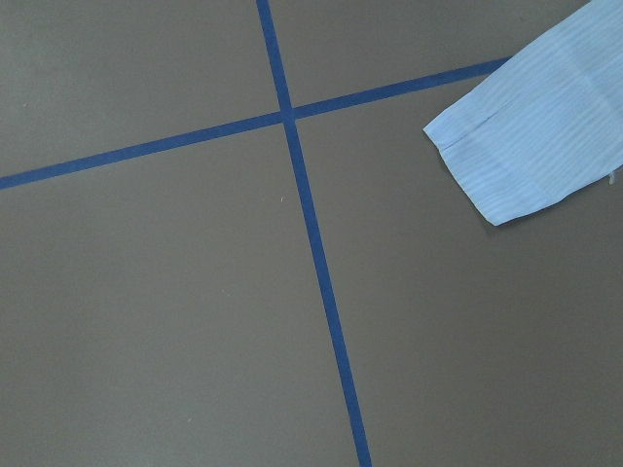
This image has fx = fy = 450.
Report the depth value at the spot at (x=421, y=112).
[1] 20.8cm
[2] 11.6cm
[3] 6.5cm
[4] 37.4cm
4
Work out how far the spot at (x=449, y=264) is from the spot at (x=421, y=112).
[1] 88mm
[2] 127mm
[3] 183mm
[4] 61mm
2
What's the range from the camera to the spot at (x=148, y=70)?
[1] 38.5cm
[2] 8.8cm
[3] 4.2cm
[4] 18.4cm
1
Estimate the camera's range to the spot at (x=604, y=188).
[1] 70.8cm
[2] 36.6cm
2
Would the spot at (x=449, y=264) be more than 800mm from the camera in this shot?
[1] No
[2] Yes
1
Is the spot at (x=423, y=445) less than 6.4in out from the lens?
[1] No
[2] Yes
1
